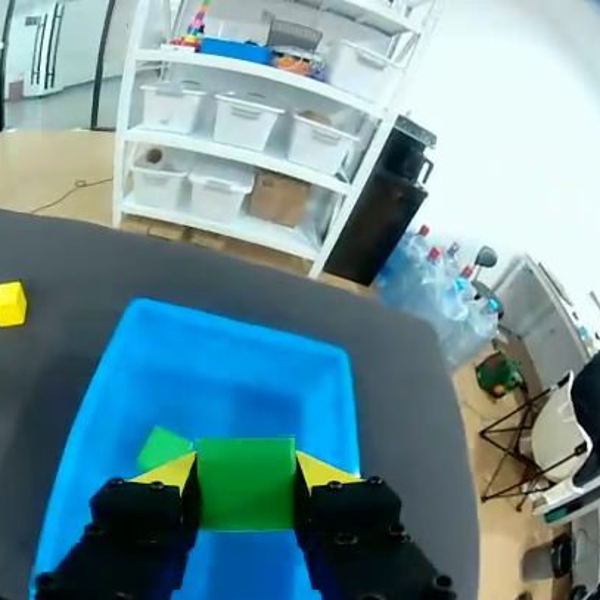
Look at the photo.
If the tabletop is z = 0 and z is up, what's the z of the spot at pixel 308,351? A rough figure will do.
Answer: 7cm
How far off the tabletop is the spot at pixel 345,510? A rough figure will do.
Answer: 16cm
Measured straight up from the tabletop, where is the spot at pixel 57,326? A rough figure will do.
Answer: 0cm
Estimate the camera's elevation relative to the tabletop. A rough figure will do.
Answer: 24cm
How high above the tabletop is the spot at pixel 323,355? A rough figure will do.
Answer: 7cm
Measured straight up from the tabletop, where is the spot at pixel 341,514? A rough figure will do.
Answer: 16cm
